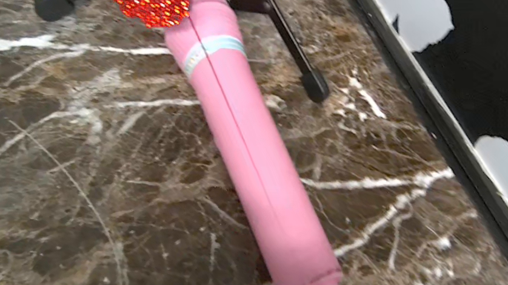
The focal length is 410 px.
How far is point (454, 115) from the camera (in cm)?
37.8
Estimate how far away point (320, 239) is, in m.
0.193
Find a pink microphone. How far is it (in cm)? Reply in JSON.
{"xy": [203, 42], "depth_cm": 23.4}
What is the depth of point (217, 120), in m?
0.222
